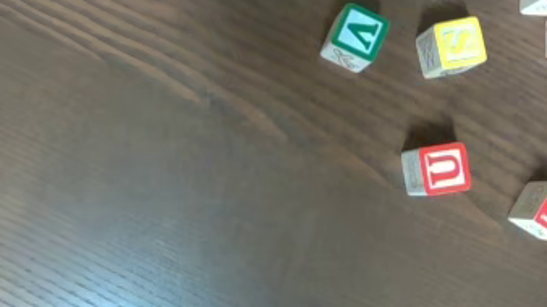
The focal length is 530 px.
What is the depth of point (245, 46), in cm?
36.3
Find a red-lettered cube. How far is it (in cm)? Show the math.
Position in the image: (436, 167)
Opposite edges: (433, 147), (440, 194)
Size in the image = √((440 - 433)² + (194 - 147)²) = 48 px
Physical size ≈ 3.0 cm
Depth = focal length · physical size / size in the image = 530 · 3.0 / 48 = 33.1 cm
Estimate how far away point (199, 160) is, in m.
0.36
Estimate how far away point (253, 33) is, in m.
0.36
